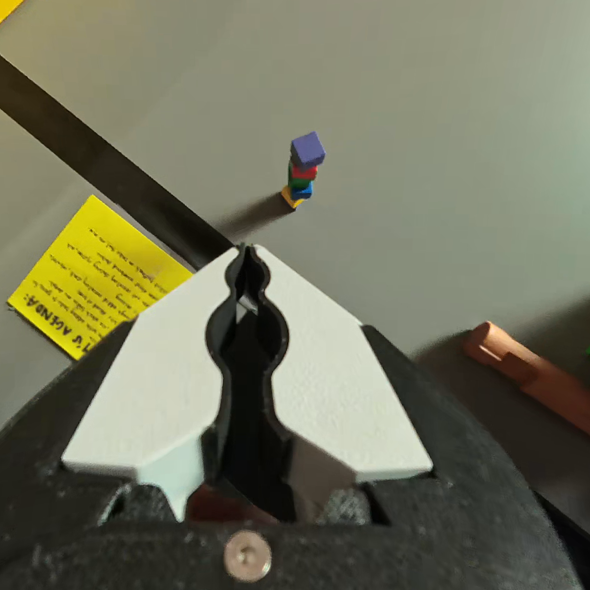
Prompt: Give me the difference in range between the spot at pixel x=360, y=151 and the spot at pixel x=161, y=405, the first being farther. Answer in mm.
Response: 151 mm

Prompt: How distant is the spot at pixel x=235, y=139 from the spot at pixel x=162, y=160? Answer in mm.
Response: 44 mm

Prompt: the depth at the spot at pixel x=399, y=105? Answer in mm.
Response: 226 mm

